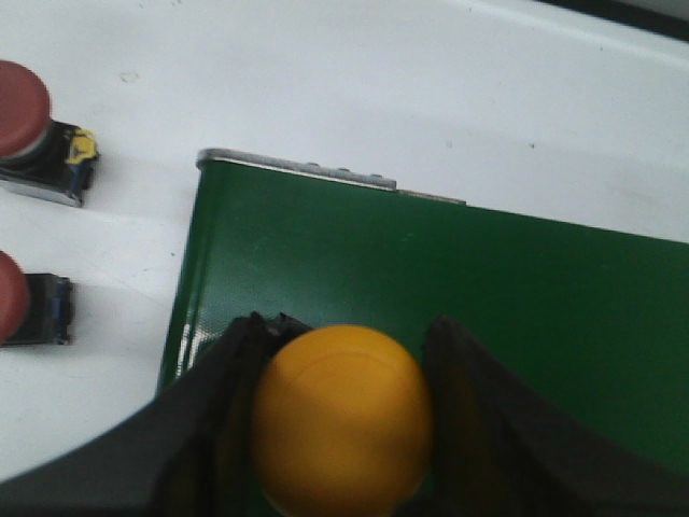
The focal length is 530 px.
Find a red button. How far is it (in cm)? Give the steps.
Location: (25, 99)
Opposite edges: (25, 68), (25, 148)
Span in the image = 148 − 68 = 80 px
Real span ≈ 2.9 cm
Depth = focal length × real span / span in the image = 530 × 2.9 / 80 = 19.2 cm
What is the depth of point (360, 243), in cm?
21.1
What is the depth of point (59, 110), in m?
0.263
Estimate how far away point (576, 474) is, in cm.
6.6
